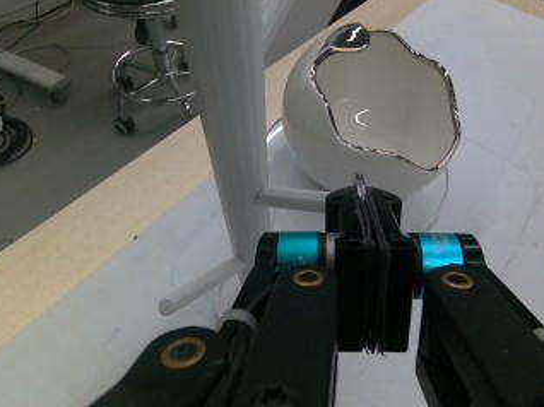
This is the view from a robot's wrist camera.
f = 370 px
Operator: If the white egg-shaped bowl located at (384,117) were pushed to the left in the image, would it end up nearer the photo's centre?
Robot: yes
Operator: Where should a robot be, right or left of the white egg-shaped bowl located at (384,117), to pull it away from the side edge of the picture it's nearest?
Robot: left
